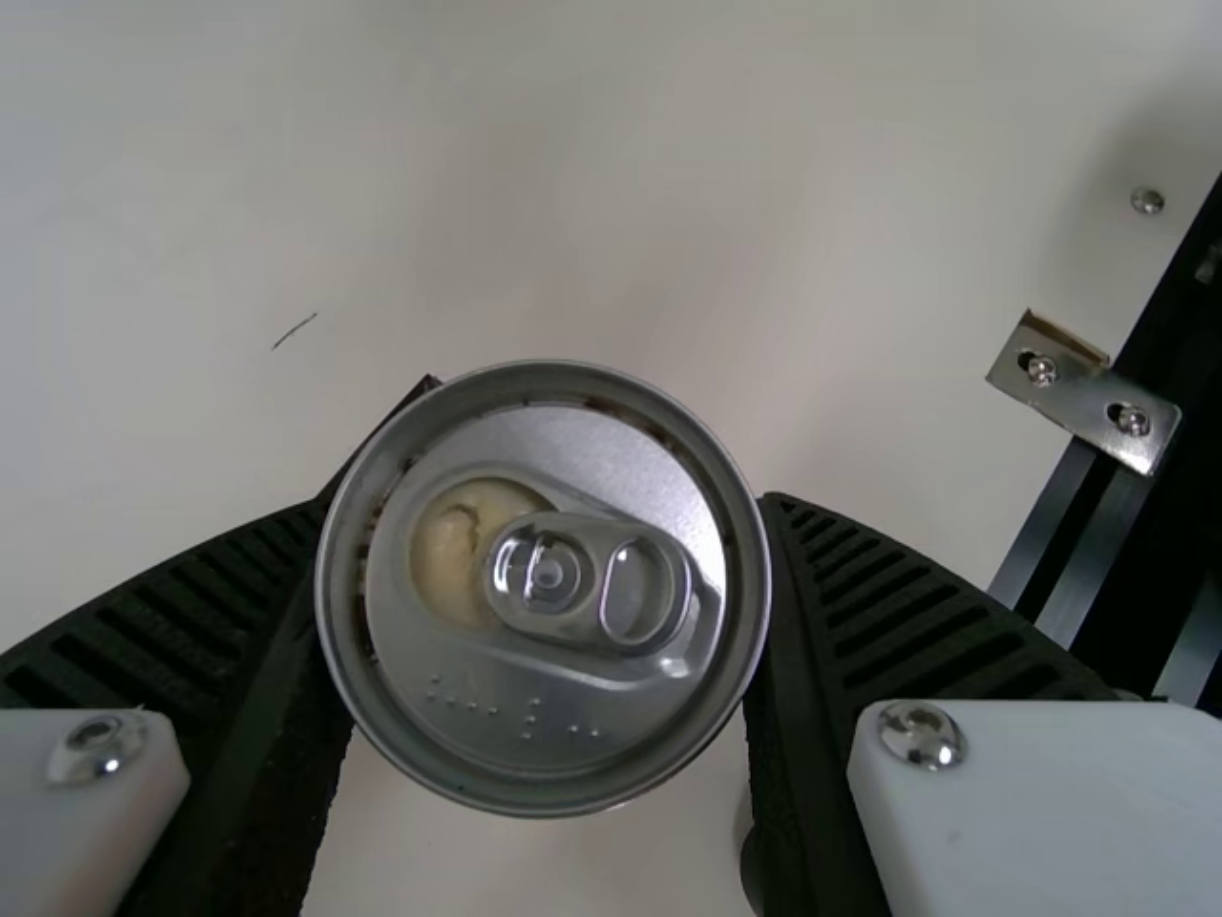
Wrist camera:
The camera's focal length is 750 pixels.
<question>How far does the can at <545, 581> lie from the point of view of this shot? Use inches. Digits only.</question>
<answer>4</answer>
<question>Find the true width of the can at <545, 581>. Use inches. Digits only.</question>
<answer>2</answer>
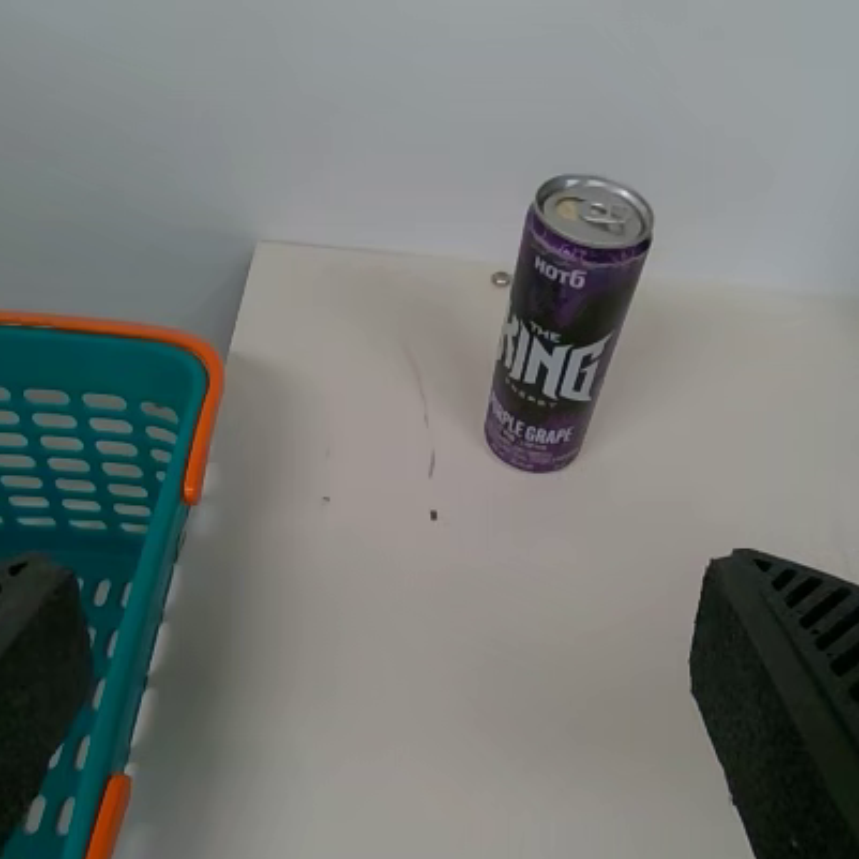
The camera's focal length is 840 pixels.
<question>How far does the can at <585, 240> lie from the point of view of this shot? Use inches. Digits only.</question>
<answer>14</answer>
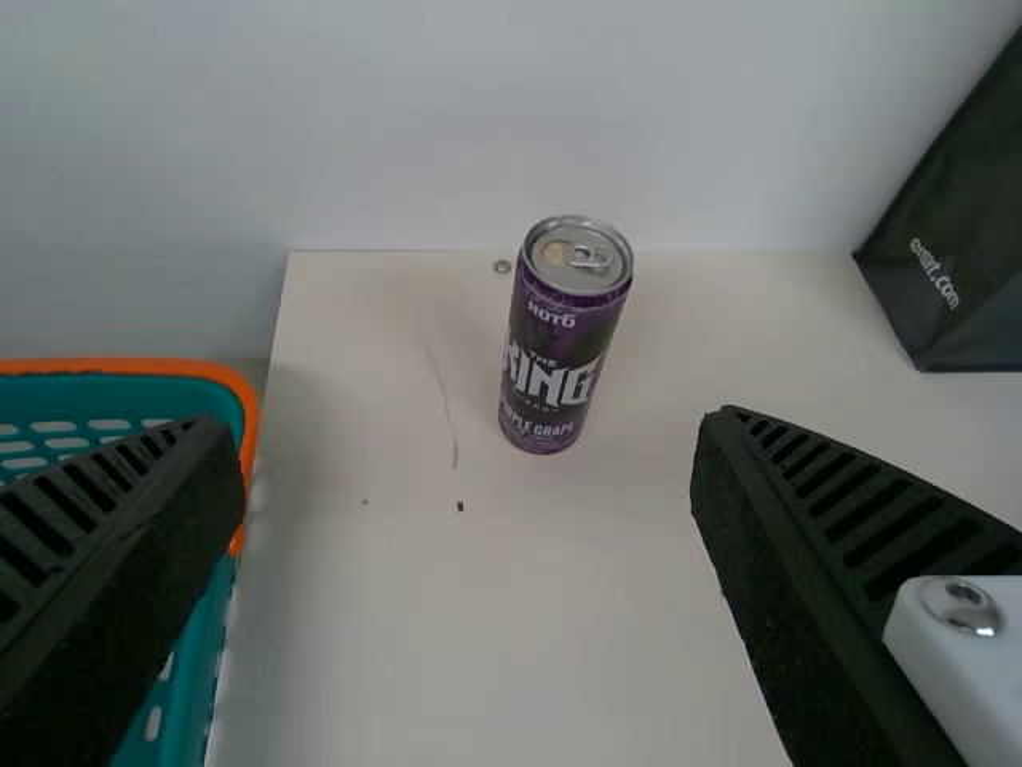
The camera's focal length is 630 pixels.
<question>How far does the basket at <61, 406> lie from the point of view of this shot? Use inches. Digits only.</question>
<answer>15</answer>
